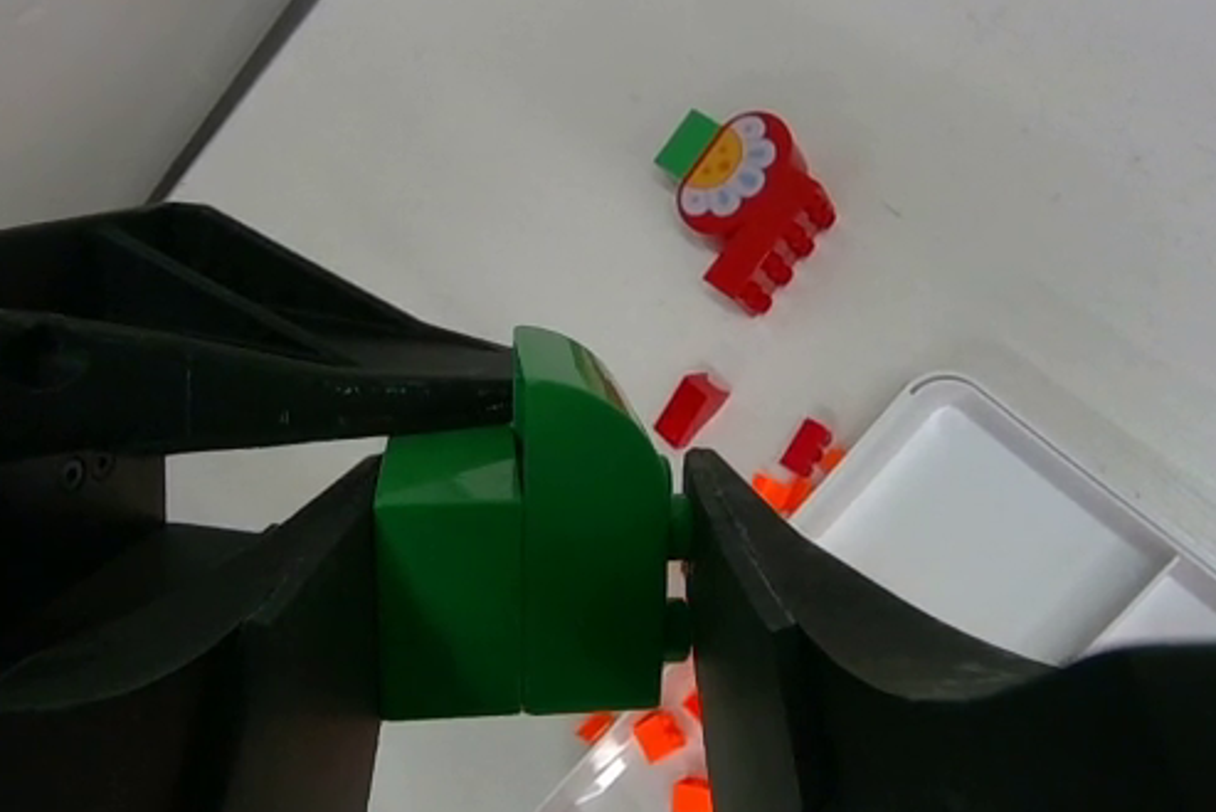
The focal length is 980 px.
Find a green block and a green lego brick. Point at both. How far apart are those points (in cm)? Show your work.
Green block: at (593, 475), depth ≈ 12.4 cm
Green lego brick: at (452, 586), depth ≈ 12.4 cm
Gap across the image ≈ 2.3 cm
Depth gap = 12.4 − 12.4 = 0.0 cm
Distance = √(gap across the image² + depth gap²) = √(2.3² + 0.0²) = 2.3 cm
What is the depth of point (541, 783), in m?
0.443
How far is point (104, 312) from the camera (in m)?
0.161
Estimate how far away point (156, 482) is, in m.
0.190
